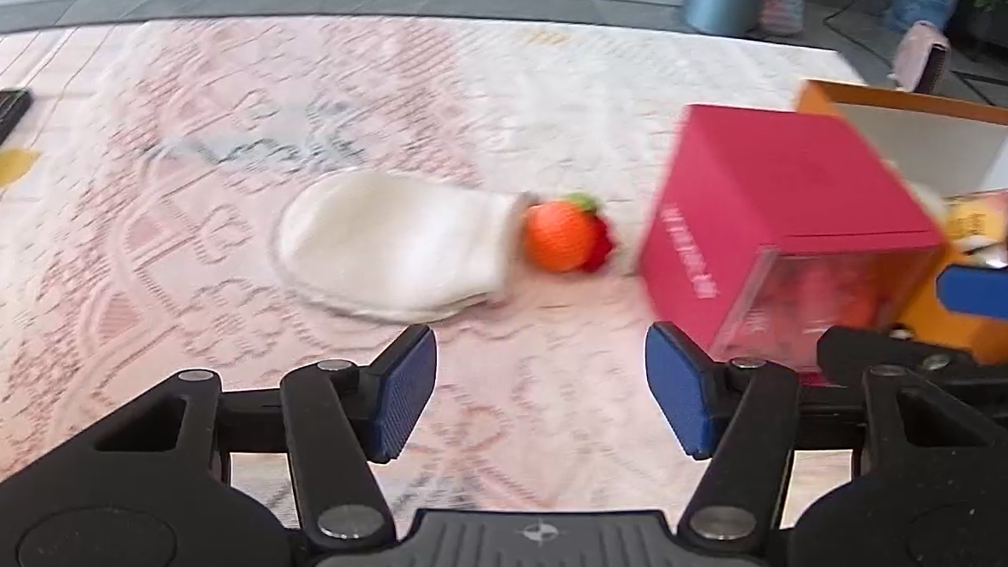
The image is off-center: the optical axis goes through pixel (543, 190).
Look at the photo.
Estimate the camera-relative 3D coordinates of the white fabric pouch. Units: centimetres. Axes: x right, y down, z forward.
-8.6, 3.4, 36.6
